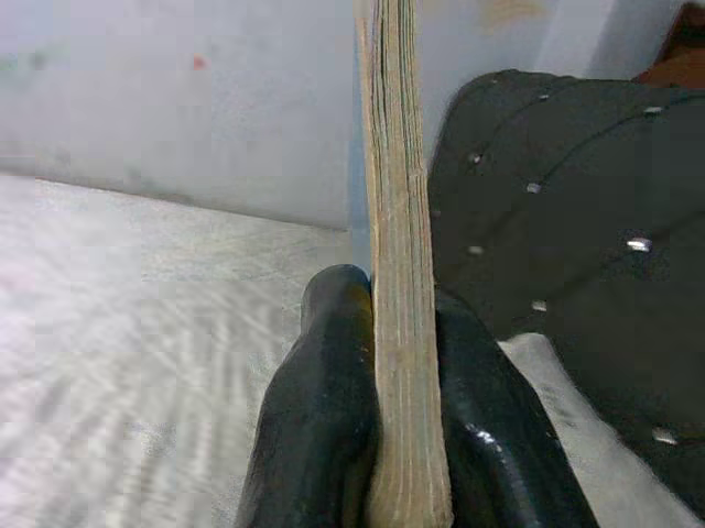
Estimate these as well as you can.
Do you think the spot at pixel column 34, row 409 or the spot at pixel column 72, row 189 is closer to the camera?
=> the spot at pixel column 34, row 409
In three-dimensional space, how far apart are the spot at pixel column 34, row 409 and the spot at pixel column 650, row 120, in inches?
=> about 37.0 inches
Distance from the spot at pixel column 55, row 191 to the spot at pixel column 21, row 466, in inches?
=> about 35.6 inches
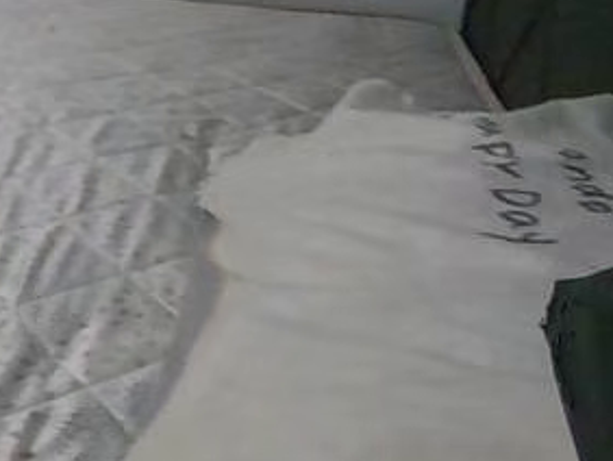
Do you think the spot at pixel column 177, row 209 or the spot at pixel column 520, row 394 is closer to the camera?
=> the spot at pixel column 520, row 394
In three-dimensional space, how far apart are the spot at pixel column 133, row 272 and the spot at pixel column 107, row 83, in inches?
=> about 16.2 inches
Distance from the spot at pixel column 205, row 435 to the spot at pixel column 11, row 27, in inches?
=> about 37.8 inches
